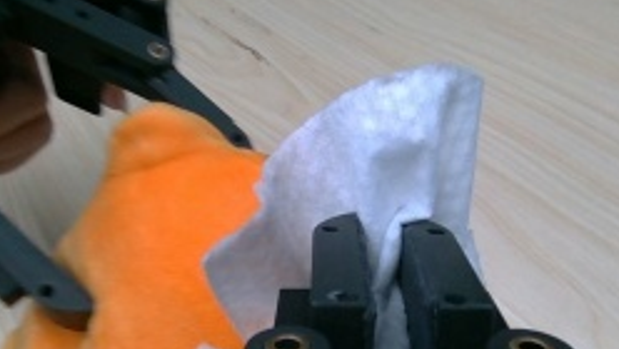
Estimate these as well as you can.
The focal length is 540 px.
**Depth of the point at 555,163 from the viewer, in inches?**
Approximately 10.9 inches.

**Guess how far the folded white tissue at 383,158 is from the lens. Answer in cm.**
Its depth is about 10.5 centimetres.

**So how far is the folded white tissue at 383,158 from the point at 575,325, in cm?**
roughly 15.0 centimetres

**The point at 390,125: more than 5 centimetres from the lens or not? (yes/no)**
yes

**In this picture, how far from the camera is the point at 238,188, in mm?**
129 millimetres or so.

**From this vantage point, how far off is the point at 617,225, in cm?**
About 24.2 centimetres.

